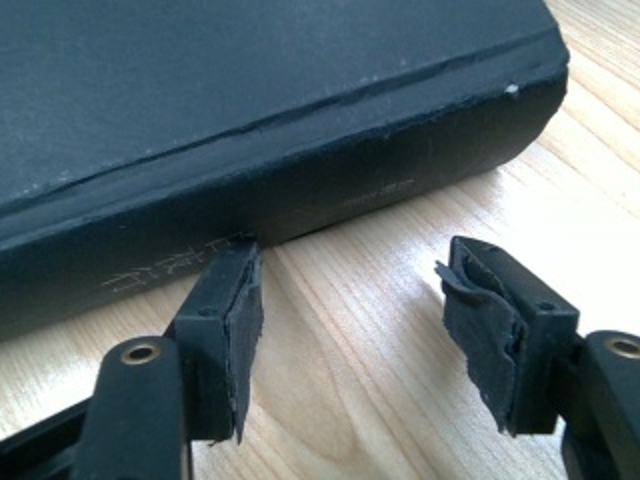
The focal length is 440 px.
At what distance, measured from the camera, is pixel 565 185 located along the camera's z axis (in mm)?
125

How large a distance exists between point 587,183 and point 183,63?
0.371ft

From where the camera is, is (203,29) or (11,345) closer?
(203,29)

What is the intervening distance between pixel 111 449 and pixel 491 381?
6.2 centimetres

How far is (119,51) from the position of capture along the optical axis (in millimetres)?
78

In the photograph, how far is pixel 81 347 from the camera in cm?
10.7

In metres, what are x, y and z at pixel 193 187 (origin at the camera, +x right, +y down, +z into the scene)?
(-0.021, -0.009, 0.070)

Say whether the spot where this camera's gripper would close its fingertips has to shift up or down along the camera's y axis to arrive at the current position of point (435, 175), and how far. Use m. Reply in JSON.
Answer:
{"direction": "up", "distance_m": 0.021}

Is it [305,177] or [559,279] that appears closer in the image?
[305,177]

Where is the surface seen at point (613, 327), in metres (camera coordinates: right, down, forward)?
(0.073, 0.022, 0.108)

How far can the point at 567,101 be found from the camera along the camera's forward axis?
0.138 metres

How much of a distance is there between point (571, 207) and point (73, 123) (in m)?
0.123

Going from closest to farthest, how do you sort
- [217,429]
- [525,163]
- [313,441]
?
1. [217,429]
2. [313,441]
3. [525,163]

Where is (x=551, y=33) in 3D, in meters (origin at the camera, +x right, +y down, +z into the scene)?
(0.044, -0.039, 0.082)

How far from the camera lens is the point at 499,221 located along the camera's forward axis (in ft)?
0.394

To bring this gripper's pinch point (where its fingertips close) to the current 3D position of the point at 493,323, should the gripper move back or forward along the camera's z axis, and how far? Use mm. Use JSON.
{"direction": "back", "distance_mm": 37}

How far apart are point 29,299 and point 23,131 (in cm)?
2.9

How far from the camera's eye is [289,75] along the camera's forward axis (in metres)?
0.076

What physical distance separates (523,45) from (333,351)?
0.251 ft

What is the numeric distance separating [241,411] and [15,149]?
0.184 feet

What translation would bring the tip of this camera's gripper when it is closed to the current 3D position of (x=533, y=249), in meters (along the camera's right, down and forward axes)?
(0.049, -0.004, 0.004)

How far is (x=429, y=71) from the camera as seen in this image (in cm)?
7.8

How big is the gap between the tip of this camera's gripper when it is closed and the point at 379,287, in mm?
9

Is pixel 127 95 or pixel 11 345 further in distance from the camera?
pixel 11 345

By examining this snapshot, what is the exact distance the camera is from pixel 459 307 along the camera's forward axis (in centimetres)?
8.6

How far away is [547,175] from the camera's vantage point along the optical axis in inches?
4.97

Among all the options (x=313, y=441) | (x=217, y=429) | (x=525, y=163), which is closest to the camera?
(x=217, y=429)
